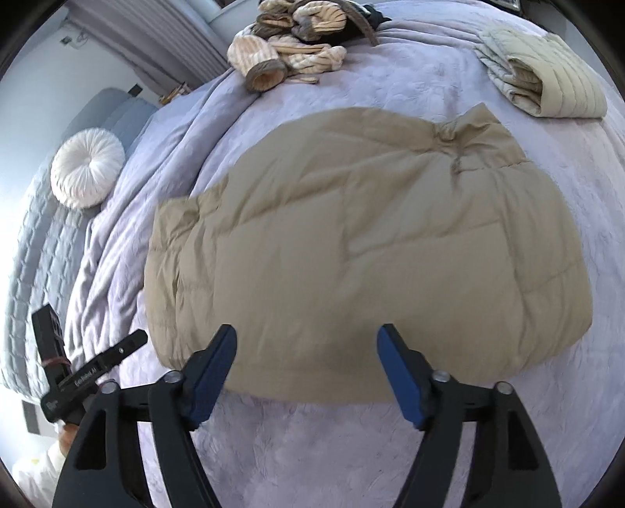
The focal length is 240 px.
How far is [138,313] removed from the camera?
1.460ft

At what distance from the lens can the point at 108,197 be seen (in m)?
0.726

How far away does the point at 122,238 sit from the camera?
532 millimetres

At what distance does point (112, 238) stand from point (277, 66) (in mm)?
670

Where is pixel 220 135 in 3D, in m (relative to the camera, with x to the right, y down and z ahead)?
(-0.220, -0.337, 0.525)

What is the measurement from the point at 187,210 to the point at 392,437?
40.0 cm

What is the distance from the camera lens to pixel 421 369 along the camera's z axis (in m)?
0.077

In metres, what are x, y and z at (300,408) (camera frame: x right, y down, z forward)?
(-0.004, 0.137, 0.203)

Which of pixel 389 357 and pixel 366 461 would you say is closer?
pixel 389 357

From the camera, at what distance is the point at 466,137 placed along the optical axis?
17.9 centimetres

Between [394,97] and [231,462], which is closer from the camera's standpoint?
[231,462]

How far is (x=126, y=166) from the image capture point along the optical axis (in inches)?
29.39

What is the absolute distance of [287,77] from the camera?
52.0 cm

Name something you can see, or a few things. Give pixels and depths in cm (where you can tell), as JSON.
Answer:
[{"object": "striped garment", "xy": [289, 51]}, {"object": "pale folded jacket", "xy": [547, 78]}, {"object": "tan padded jacket", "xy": [371, 250]}, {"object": "bed", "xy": [391, 449], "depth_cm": 15.3}]

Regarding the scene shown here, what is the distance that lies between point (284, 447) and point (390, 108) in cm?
47.5

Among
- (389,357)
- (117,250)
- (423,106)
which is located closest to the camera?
(389,357)

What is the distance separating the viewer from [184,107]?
2.758 ft

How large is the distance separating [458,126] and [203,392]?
0.950 ft
